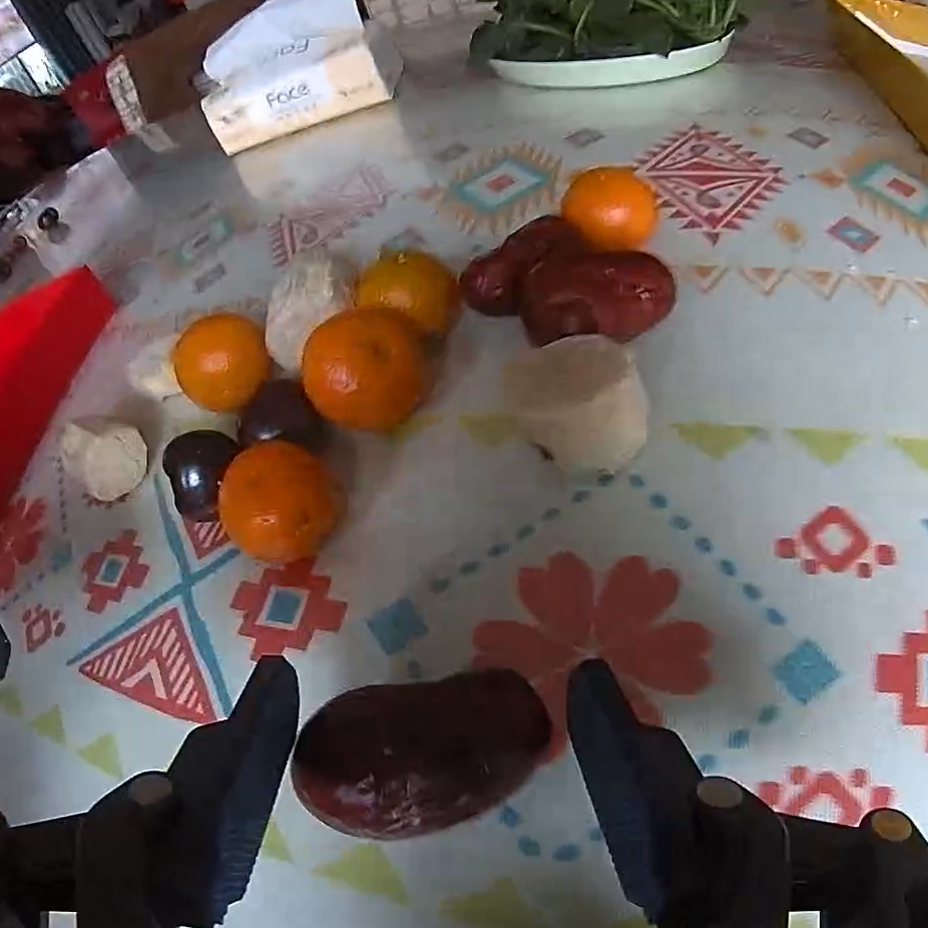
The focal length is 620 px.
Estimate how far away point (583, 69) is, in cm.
27.7
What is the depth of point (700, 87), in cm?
26.5
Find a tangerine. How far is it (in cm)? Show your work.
Position in the image: (363, 354)
Edges: (303, 369), (428, 369)
Size in the image = 428 − 303 = 125 px
True size ≈ 3.6 cm
Distance = focal length × true size / size in the image = 620 × 3.6 / 125 = 17.9 cm
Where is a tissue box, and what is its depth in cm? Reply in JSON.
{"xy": [318, 78], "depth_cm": 35.0}
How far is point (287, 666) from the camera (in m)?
0.11
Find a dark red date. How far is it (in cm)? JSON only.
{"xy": [390, 762], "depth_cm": 10.4}
